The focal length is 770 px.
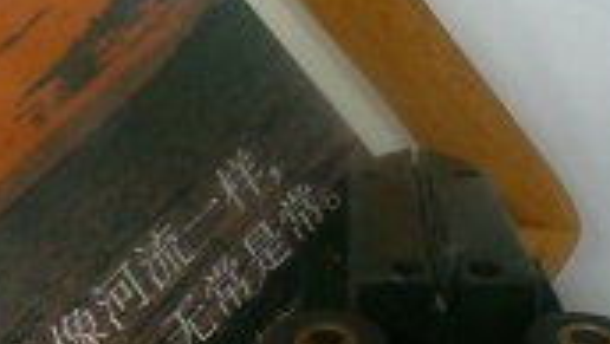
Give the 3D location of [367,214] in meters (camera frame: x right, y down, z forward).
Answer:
(0.007, 0.005, 0.091)

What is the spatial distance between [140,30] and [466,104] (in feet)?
0.187

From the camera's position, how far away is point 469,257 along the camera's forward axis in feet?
0.266

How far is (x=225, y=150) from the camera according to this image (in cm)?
13.2

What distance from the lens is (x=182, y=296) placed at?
0.123m

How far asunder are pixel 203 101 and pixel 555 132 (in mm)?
66

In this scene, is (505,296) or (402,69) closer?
(505,296)

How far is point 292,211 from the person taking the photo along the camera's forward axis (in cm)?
13.1

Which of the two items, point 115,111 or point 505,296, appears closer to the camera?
point 505,296

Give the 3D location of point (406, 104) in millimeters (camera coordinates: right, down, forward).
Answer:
(18, -12, 139)

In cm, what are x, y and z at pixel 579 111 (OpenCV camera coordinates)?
(5.3, -1.2, 14.6)

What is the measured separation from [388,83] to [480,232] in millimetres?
57

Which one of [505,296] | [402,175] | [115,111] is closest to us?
[505,296]

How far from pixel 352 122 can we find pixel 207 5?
33 millimetres

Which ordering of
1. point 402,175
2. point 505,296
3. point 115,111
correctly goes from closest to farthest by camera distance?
point 505,296 → point 402,175 → point 115,111

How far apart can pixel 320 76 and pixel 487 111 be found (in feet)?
0.098

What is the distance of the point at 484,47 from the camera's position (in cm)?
15.5

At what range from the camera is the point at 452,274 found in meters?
0.079

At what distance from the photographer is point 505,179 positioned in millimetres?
132

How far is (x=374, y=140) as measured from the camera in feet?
0.458

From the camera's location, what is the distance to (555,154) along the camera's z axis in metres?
0.140

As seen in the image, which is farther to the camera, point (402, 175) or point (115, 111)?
point (115, 111)
